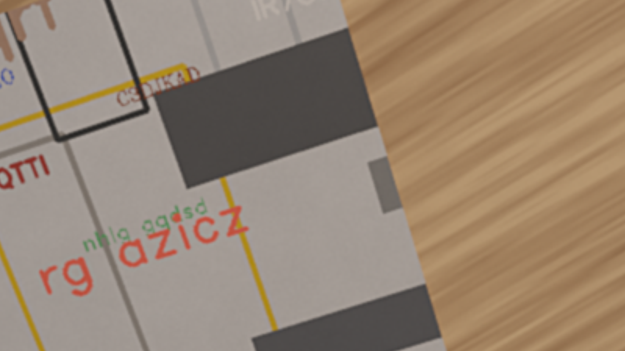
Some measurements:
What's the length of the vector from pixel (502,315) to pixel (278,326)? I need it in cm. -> Roughly 4.7 centimeters in a straight line.
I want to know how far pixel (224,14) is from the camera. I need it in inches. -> Estimated at 5.3 inches.
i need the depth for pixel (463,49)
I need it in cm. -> Approximately 15.1 centimeters.
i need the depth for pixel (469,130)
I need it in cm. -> The camera is 15.4 centimeters from pixel (469,130).
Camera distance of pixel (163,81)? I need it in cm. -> 13.6 centimeters from the camera.
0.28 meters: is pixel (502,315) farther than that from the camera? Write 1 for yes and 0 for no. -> 0
